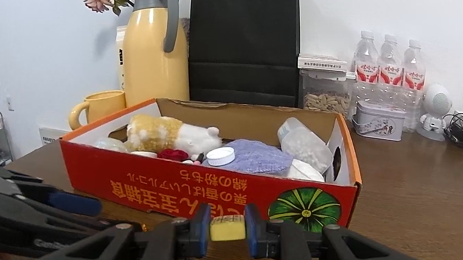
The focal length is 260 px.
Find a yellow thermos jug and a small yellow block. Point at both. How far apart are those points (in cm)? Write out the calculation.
Yellow thermos jug: at (156, 54), depth: about 45.5 cm
Small yellow block: at (227, 229), depth: about 11.1 cm
Offset across the image: about 25.4 cm
Depth offset = 45.5 - 11.1 = 34.4 cm
Total distance = sqrt(offset across the image^2 + depth offset^2) = sqrt(25.4^2 + 34.4^2) = 42.8 cm
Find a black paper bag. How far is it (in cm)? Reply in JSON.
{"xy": [244, 40], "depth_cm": 52.9}
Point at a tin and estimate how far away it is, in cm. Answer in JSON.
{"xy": [380, 120], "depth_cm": 46.2}
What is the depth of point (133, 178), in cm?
24.2
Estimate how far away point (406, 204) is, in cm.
26.0
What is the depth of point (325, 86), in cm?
48.9
